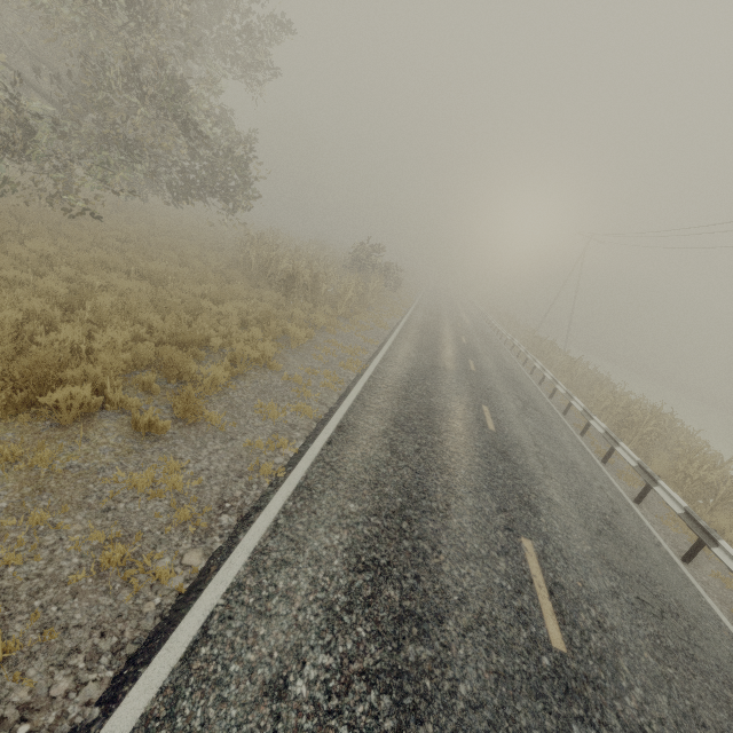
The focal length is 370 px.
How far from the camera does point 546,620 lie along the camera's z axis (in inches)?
174

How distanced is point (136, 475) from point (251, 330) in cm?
551

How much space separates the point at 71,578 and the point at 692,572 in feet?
33.5

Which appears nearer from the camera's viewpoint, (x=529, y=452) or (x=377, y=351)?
(x=529, y=452)

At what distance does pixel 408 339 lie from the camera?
1633 centimetres

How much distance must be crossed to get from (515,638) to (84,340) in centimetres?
750

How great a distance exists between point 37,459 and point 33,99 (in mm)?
14390

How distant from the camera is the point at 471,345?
20.7 metres

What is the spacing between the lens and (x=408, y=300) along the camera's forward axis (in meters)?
31.5

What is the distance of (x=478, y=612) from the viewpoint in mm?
4160

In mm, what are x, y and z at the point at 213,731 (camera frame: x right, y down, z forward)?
(-1054, 2515, 2527)

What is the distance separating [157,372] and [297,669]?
552cm

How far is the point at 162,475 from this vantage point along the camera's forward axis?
462 cm

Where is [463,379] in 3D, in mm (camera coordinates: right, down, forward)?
(3491, 475, 13219)

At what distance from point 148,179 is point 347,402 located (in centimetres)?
1769

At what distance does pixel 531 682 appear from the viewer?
3625mm

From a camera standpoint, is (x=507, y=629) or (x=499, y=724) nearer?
(x=499, y=724)

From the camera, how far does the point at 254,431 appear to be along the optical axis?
620cm

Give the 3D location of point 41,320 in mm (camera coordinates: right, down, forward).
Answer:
(-5873, -839, 6629)

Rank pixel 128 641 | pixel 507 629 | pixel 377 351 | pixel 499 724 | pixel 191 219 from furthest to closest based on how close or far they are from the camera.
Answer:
pixel 191 219
pixel 377 351
pixel 507 629
pixel 499 724
pixel 128 641

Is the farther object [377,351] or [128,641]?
[377,351]

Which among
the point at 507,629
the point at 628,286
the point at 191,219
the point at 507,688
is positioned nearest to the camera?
the point at 507,688
